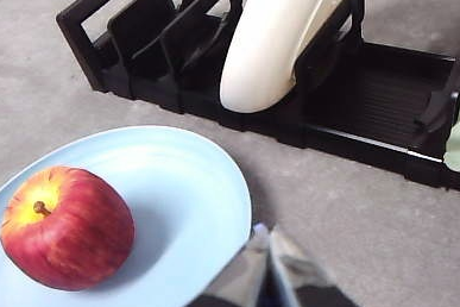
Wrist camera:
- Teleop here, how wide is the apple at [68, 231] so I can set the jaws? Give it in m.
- approximately 0.077 m
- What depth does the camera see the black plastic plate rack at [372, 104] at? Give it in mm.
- approximately 412 mm
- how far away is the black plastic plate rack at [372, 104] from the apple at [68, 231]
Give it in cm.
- approximately 23.6 cm
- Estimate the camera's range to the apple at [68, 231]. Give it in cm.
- approximately 29.9 cm
